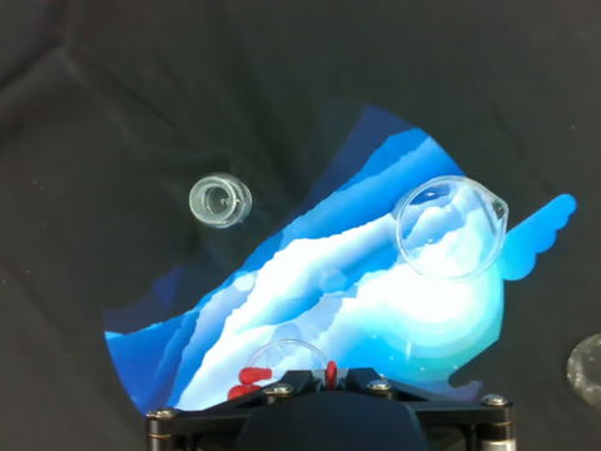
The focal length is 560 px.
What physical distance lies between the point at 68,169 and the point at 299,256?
0.728 feet

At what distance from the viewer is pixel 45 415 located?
1.746ft

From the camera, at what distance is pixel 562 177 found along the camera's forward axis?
1.666ft

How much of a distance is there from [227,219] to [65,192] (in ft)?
0.563

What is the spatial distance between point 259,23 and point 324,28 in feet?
0.192

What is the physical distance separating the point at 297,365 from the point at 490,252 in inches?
8.12

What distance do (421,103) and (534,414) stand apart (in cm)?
30.6

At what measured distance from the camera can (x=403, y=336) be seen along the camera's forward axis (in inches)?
20.38

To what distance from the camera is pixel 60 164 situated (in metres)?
0.524

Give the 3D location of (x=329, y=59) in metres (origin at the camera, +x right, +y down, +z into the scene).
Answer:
(0.027, -0.150, 0.514)

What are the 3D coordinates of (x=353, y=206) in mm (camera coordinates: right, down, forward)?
(49, -18, 516)

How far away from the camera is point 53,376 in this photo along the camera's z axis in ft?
1.742

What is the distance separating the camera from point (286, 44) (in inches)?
20.26

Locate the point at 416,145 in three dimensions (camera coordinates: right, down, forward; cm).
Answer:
(10.6, -7.3, 51.2)

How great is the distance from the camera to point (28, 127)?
0.522 metres

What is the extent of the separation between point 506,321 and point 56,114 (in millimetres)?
448

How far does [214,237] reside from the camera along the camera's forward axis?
522mm

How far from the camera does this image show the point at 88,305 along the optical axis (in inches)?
20.78
